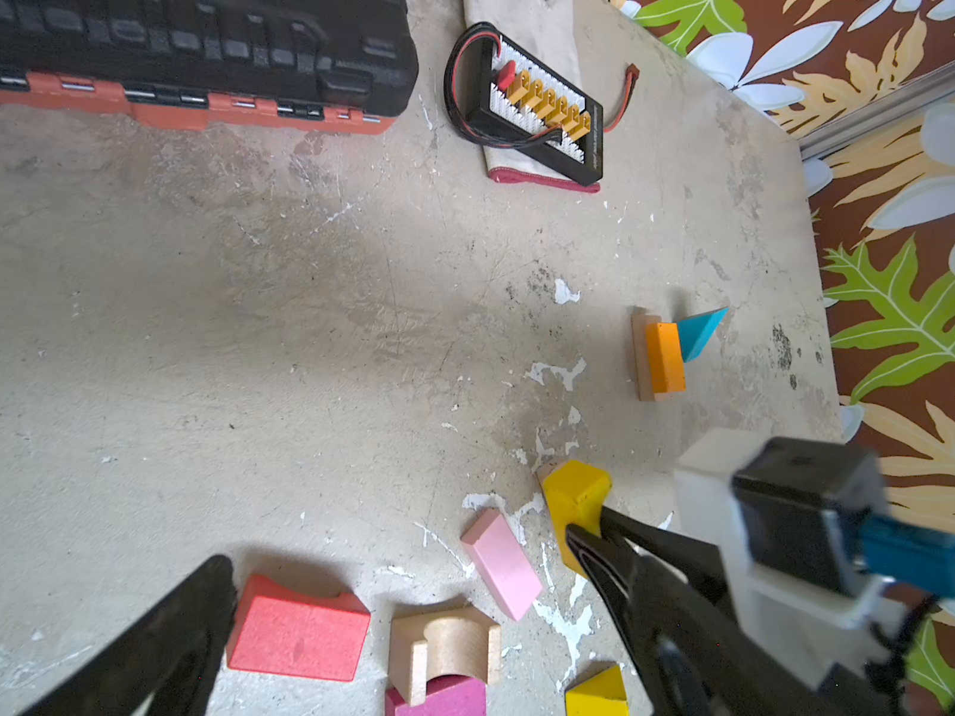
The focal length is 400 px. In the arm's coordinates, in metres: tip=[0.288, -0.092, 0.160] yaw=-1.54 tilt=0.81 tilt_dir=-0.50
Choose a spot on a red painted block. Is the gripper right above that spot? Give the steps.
Red painted block: pixel (296, 635)
Spot straight below the gripper: (300, 505)
Offset right in the image ~ -0.005 m
Offset up in the image ~ -0.052 m
Image right, in the arm's axes = (cos(yaw), sin(yaw)) = (cos(-1.54), sin(-1.54)) = (0.031, -1.000)
Image up, in the arm's axes = (-sin(yaw), cos(yaw)) = (1.000, 0.031)
Move = offset right * image right + offset up * image up = -0.005 * (0.031, -1.000) + (-0.052) * (1.000, 0.031) = (-0.052, 0.003) m
Target = tip + move = (0.288, -0.092) + (-0.052, 0.003) = (0.236, -0.089) m
Length of the move = sqrt((-0.052)**2 + 0.003**2) = 0.052 m
Lined up (within 0.02 m)? 0.052 >= 0.02, so no
